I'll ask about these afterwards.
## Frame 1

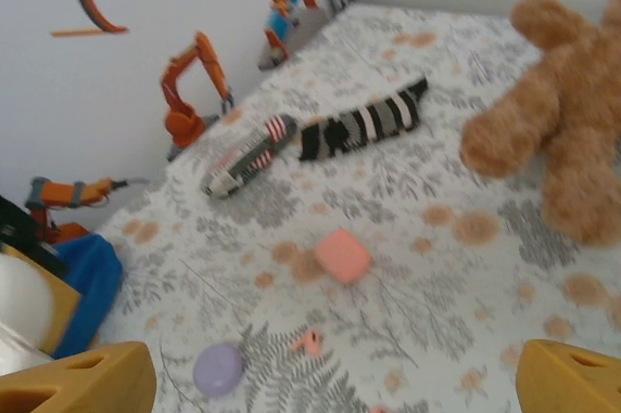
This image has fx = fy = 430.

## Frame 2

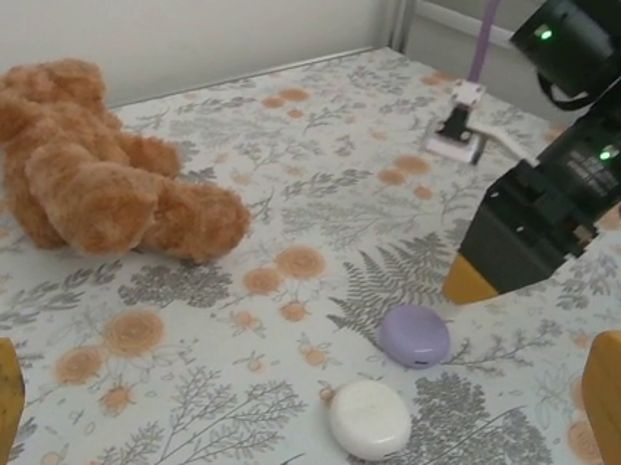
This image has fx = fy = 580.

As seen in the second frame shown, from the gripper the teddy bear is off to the left.
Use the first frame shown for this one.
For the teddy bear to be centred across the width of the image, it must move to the left.
